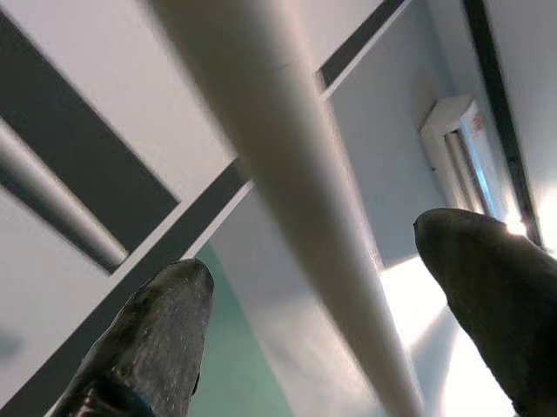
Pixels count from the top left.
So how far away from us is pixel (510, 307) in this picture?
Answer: Looks like 6.7 cm.
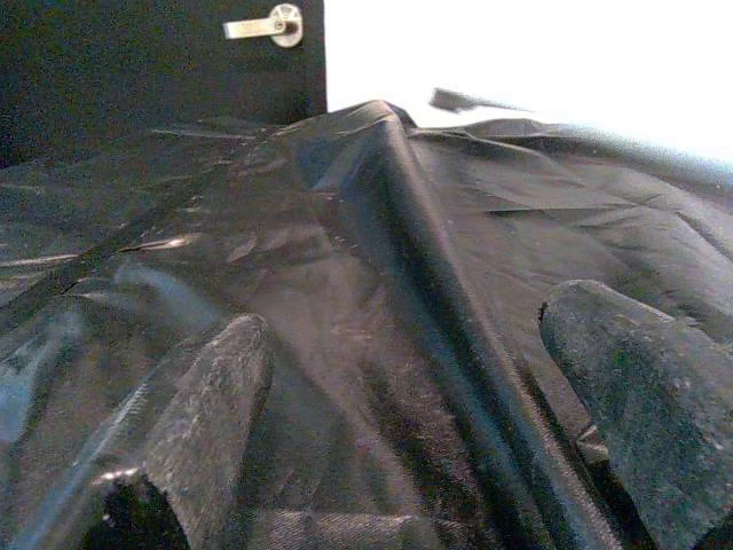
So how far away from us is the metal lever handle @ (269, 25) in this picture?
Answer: Looks like 71.6 cm.
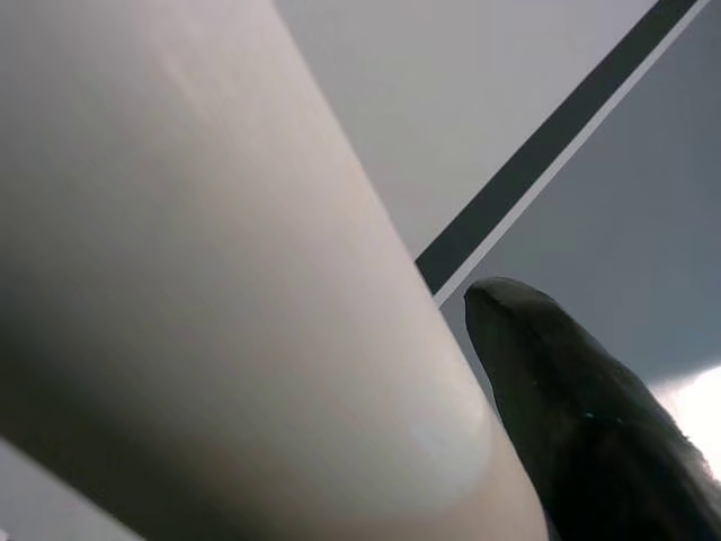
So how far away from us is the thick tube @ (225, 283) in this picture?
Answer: Looks like 5.1 cm.
